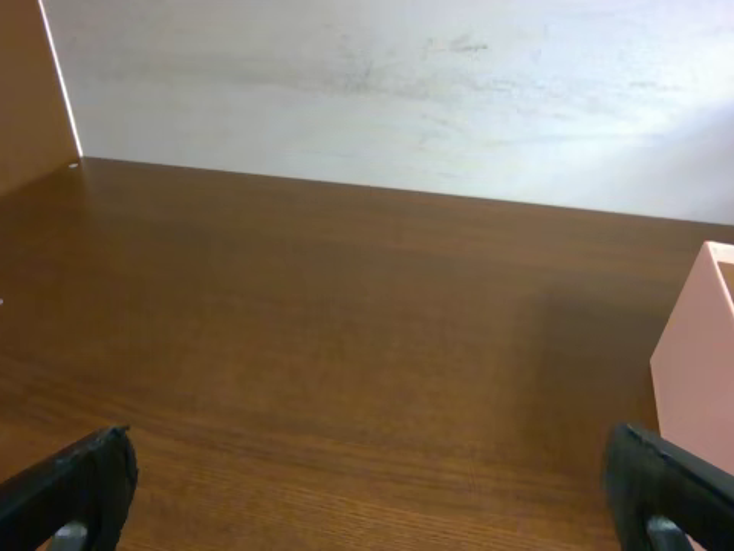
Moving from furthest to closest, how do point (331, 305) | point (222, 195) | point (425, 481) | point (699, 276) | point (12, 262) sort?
point (222, 195) → point (12, 262) → point (331, 305) → point (699, 276) → point (425, 481)

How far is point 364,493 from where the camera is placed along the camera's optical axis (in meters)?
0.273

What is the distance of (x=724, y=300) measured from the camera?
26.7 centimetres

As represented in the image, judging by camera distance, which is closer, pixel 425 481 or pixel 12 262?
pixel 425 481

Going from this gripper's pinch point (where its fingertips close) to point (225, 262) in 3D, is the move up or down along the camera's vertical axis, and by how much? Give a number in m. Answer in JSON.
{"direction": "up", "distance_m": 0.046}

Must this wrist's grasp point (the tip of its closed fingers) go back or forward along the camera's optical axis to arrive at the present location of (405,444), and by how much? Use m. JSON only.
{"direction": "forward", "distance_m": 0.206}

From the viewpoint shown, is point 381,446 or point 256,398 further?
point 256,398

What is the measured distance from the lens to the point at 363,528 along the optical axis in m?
0.256

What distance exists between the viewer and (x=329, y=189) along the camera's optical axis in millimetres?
626

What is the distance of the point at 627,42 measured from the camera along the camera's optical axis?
1.619ft

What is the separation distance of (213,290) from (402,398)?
0.660 ft

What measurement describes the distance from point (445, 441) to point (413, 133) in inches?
15.49

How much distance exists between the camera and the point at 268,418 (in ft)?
1.039

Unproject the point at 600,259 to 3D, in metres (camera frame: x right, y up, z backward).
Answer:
(0.233, 0.016, -0.492)

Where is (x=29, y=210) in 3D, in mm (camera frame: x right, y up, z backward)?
(-379, 73, -558)

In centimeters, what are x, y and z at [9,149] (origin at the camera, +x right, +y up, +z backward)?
(-42.7, 15.1, -59.3)

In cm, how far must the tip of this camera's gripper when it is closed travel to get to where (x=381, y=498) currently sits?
19.6

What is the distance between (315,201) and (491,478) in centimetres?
39.6

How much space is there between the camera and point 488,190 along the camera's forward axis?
60.7 cm

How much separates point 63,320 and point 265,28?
37.8cm

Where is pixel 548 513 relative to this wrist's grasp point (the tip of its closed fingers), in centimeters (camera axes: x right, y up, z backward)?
(9.7, -9.4, -16.9)

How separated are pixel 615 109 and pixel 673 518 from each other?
0.549 metres

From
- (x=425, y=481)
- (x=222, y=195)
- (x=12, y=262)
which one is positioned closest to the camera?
(x=425, y=481)

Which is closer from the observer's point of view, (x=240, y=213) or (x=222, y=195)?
(x=240, y=213)

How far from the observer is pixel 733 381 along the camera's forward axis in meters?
0.236

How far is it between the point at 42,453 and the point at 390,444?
0.205 metres

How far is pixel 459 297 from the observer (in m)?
0.433
